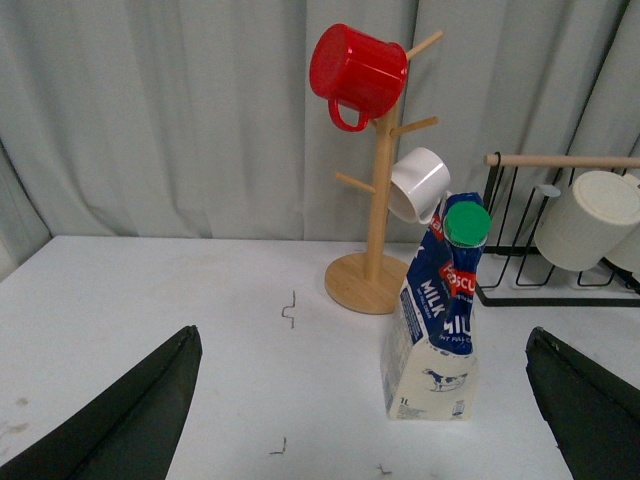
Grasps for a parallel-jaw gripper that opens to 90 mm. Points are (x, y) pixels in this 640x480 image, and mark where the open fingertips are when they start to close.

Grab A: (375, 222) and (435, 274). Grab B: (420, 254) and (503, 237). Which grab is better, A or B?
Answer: B

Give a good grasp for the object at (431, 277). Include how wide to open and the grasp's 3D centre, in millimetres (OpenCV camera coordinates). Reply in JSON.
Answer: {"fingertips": [[420, 208], [499, 266]], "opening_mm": 90, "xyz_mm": [100, -9, 296]}

